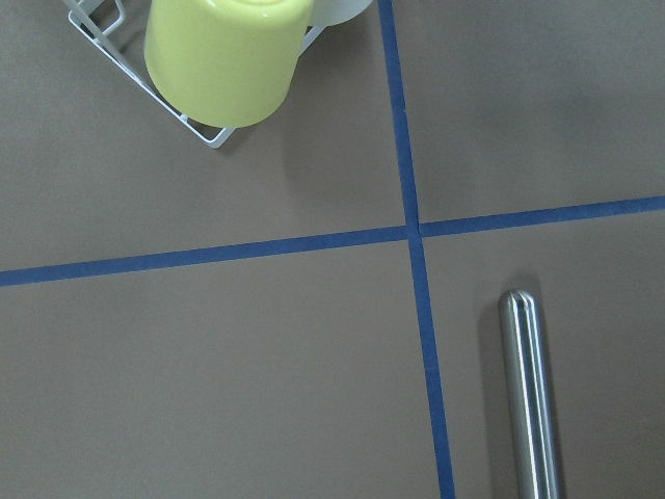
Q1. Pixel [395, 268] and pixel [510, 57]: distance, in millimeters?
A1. Close to 170 millimeters.

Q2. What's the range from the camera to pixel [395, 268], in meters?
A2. Close to 0.33 meters.

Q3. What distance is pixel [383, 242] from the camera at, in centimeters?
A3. It's about 33 centimeters away.

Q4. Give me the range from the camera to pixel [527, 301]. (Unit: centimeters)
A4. Maybe 31 centimeters.

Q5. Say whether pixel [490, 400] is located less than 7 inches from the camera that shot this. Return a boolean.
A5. False

